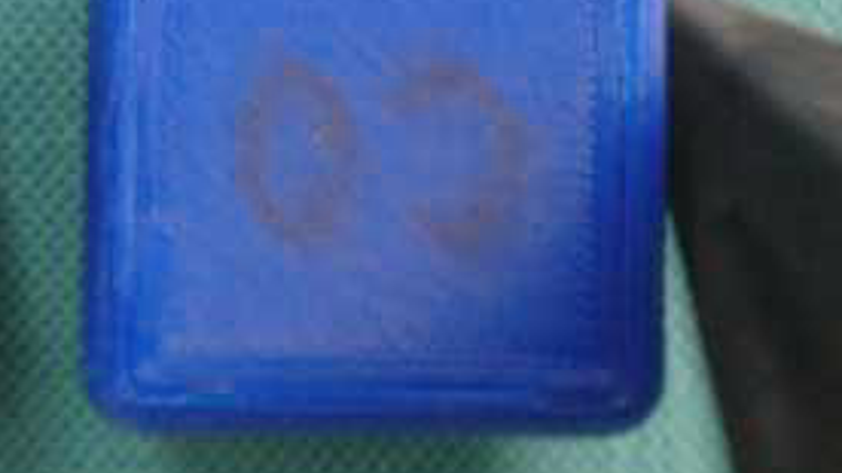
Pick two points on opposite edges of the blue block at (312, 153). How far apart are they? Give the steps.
Actual span ≈ 4.1 cm
Edges: (88, 150), (662, 160)
Span in the image = √((662 − 88)² + (160 − 150)²) = 574 px
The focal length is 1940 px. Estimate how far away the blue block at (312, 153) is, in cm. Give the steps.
Distance from the camera = focal length × actual span ÷ span in the image = 1940 × 4.1 ÷ 574 = 13.9 cm
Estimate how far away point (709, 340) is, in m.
0.14
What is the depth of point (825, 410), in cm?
13.2
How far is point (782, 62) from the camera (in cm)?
13.7
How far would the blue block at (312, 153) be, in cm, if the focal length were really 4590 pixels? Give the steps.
Distance from the camera = focal length × actual span ÷ span in the image = 4590 × 4.1 ÷ 574 = 32.8 cm
